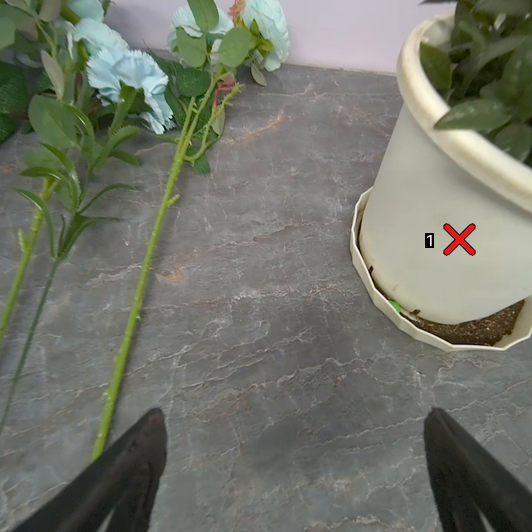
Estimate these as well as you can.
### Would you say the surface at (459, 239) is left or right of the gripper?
right

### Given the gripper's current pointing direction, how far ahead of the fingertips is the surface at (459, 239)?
8.3 cm

